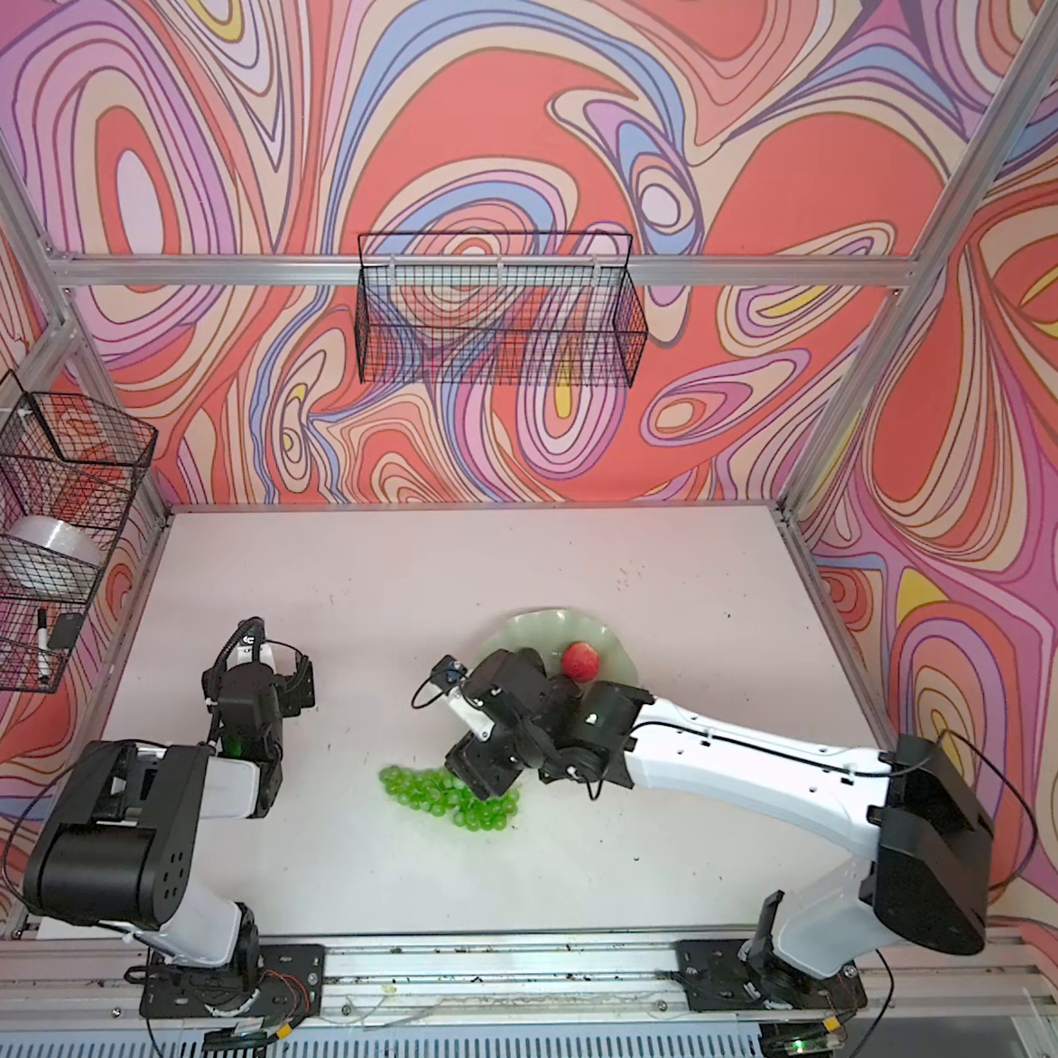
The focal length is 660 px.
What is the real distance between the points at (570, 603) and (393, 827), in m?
0.46
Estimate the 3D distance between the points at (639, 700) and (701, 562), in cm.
67.0
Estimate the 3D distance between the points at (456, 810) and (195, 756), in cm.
44.4
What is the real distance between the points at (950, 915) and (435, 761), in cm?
59.9
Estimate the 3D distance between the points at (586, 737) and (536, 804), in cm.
36.6
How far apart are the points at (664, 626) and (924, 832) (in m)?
0.66
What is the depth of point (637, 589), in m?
1.12
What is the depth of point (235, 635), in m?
0.70
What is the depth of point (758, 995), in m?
0.73
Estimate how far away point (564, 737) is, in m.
0.58
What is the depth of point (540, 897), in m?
0.82
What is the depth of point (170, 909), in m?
0.47
